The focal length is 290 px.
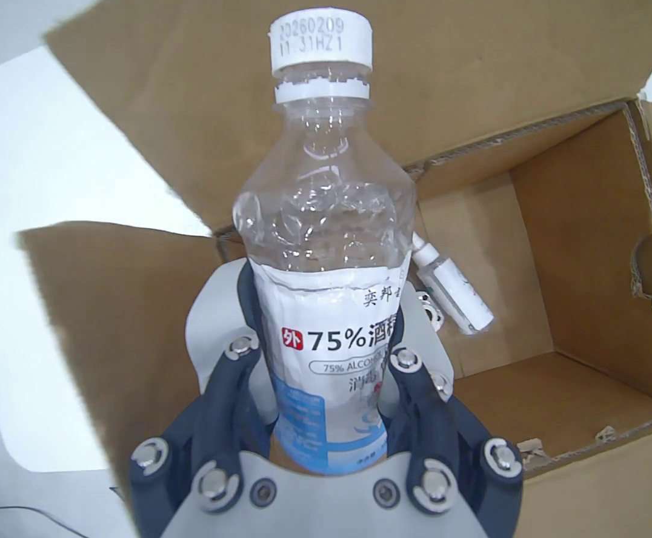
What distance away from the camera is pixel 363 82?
9.2 centimetres

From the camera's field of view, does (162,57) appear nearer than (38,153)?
Yes

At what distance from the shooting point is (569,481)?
7.21 inches

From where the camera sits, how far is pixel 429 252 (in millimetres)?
319

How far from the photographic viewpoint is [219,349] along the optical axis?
97 mm

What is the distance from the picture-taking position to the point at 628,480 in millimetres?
174

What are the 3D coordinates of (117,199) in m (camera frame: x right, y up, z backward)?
(-0.269, 0.089, -0.370)

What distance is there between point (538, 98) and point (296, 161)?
0.572 ft

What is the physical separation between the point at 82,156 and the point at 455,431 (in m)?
0.499

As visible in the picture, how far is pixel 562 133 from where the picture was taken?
21.9cm

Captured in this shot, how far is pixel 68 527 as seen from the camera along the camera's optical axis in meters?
1.030

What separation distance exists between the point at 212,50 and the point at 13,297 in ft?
1.614

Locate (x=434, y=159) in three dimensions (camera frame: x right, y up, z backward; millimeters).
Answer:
(72, 72, -194)

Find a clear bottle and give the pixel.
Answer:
(319,221)

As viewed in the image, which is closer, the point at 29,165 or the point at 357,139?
the point at 357,139

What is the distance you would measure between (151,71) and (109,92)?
2.3 centimetres

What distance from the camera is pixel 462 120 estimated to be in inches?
6.88

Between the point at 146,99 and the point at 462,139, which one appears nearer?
the point at 146,99
